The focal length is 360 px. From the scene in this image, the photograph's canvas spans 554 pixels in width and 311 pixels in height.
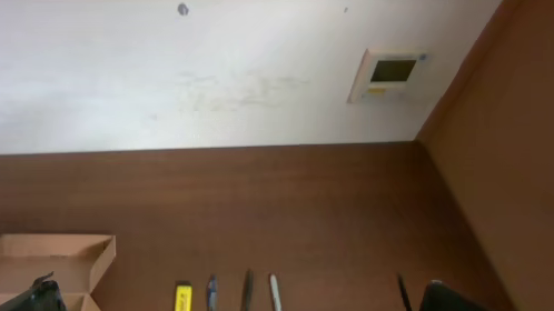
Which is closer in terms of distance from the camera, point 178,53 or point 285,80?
point 178,53

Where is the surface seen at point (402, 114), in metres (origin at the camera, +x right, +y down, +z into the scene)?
(0.288, -0.094, 0.873)

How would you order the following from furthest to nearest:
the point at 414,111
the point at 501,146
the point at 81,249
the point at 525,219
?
the point at 414,111 > the point at 501,146 > the point at 525,219 > the point at 81,249

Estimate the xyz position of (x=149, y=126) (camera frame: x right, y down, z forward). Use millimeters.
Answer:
(-276, -64, 763)

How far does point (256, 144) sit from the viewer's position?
86.3 centimetres

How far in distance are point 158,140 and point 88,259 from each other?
29.8 cm

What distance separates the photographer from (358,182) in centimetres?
83.4

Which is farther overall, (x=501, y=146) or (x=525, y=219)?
(x=501, y=146)

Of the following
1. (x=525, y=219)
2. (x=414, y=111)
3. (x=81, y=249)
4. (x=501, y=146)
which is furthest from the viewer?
(x=414, y=111)

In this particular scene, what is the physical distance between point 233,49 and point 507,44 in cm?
50.7

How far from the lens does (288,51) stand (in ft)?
2.256

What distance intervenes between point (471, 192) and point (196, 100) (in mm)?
609

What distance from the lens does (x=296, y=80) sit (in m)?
0.743

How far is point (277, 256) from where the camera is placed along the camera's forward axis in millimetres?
682

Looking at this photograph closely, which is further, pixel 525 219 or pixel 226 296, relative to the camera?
pixel 525 219

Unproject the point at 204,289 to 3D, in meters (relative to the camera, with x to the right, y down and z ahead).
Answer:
(-0.128, 0.235, 0.617)

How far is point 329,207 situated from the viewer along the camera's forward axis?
776 mm

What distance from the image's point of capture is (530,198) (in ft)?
2.196

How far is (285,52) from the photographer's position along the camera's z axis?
68.9cm

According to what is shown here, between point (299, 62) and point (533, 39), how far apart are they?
396 millimetres

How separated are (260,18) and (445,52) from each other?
0.385 metres

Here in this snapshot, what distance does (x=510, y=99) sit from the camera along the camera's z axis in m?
0.707

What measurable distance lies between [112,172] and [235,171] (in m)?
0.267
